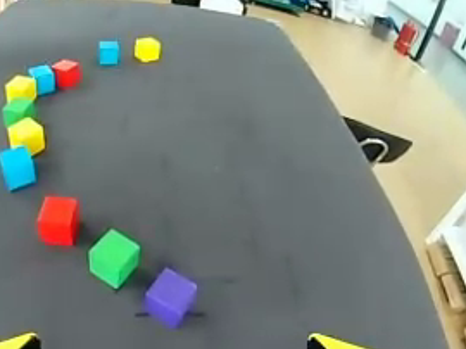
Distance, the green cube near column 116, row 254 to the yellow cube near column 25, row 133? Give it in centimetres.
~18.8 cm

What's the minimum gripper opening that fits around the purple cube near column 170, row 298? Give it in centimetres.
~3.2 cm

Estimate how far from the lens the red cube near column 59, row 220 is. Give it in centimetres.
~29.3 cm

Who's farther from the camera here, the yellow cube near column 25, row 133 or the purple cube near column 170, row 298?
the yellow cube

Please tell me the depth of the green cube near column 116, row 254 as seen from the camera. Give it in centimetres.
~28.0 cm

